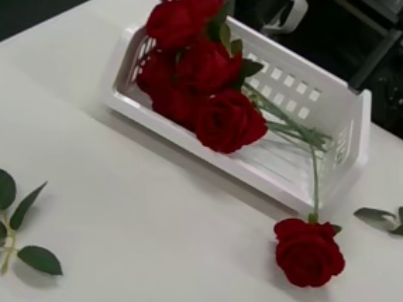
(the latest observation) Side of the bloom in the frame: right.
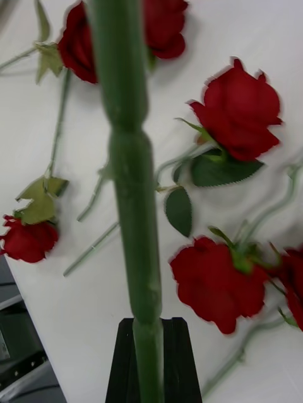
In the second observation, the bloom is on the right.
